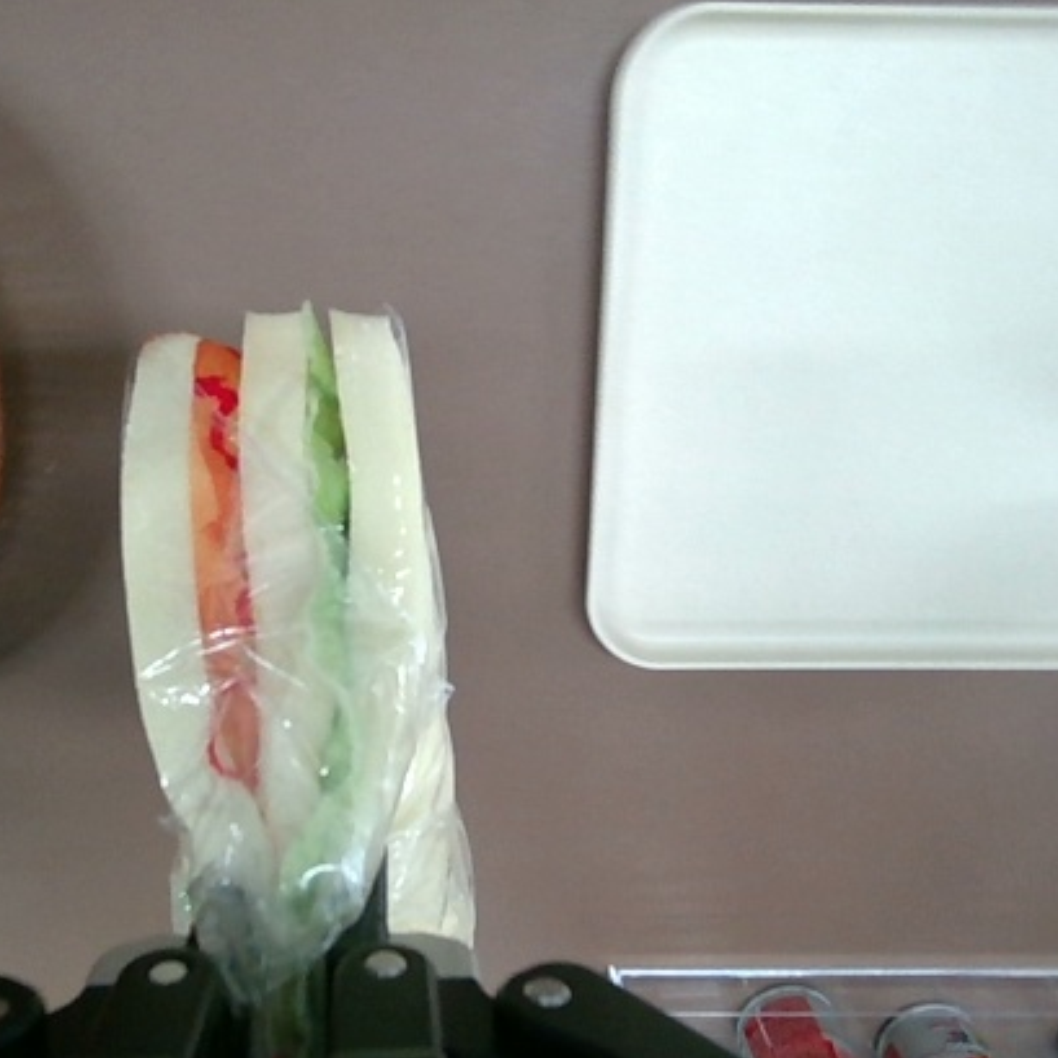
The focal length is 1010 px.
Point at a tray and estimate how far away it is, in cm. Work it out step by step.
Location: (935, 347)
Endpoints: (925, 664), (928, 7)
Size in pixels = √((928 − 925)² + (664 − 7)²) = 657 px
Real size ≈ 27.1 cm
Depth = focal length × real size ÷ size in pixels = 1010 × 27.1 ÷ 657 = 41.7 cm
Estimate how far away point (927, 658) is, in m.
0.455
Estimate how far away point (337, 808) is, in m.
0.130
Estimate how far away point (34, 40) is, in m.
0.372
